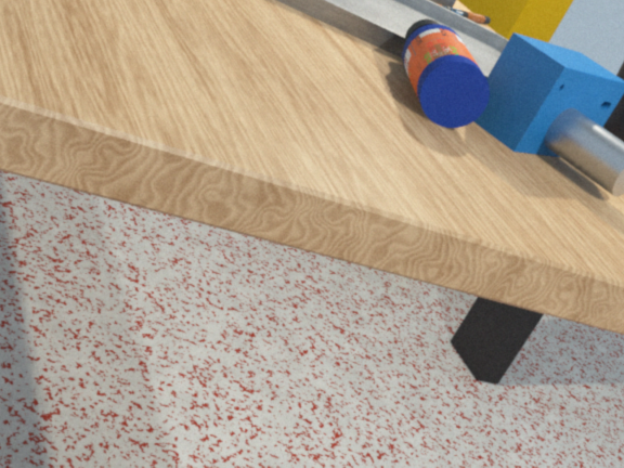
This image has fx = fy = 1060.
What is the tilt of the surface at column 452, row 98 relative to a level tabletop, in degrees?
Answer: 90
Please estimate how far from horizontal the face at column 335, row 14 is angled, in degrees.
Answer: 90
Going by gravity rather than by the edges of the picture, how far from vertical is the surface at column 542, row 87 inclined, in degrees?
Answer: 0
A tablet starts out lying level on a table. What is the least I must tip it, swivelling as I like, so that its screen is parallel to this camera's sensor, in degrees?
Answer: 68
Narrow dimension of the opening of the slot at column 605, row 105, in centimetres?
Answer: 0.6
